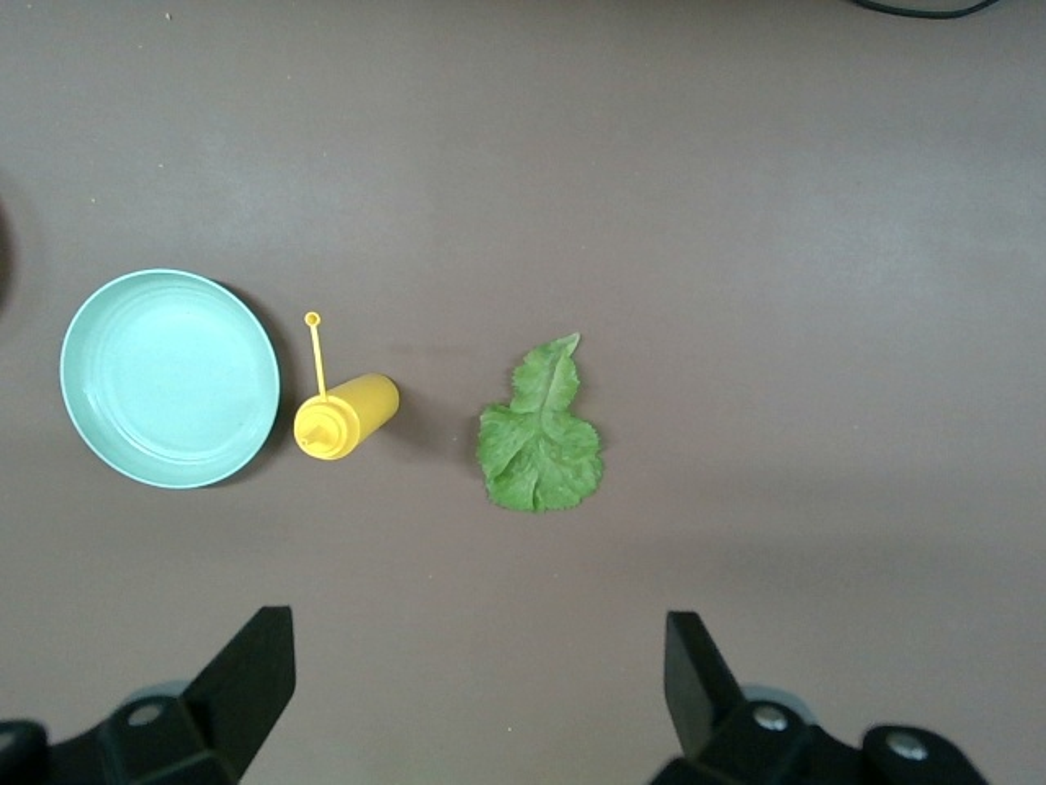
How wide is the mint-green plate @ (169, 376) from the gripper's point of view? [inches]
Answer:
8 inches
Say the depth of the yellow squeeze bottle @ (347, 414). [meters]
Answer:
0.45 meters
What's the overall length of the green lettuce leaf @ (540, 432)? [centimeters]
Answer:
14 centimeters
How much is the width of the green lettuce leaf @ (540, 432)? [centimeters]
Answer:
10 centimeters
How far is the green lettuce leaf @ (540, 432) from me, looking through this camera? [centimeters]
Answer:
58 centimeters
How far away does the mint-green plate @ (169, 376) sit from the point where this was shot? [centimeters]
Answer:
58 centimeters
